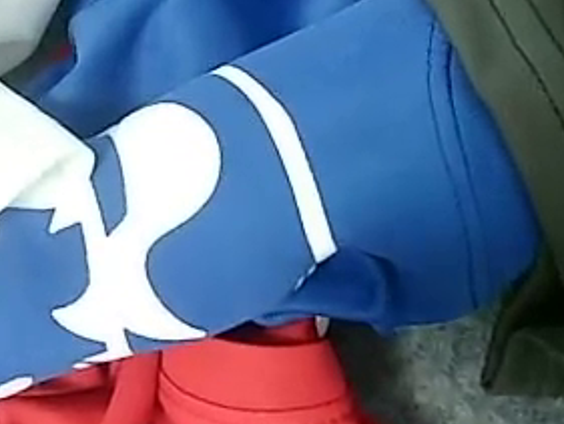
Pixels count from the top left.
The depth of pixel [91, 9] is 9.3 in.
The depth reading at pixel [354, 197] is 7.4 in.
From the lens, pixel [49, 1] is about 9.4 in away.
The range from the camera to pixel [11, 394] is 8.1 in.
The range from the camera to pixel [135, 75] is 8.8 in.
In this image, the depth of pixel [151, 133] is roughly 8.2 in.
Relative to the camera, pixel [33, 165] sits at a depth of 7.8 in.
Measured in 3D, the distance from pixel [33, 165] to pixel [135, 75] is 1.5 in.
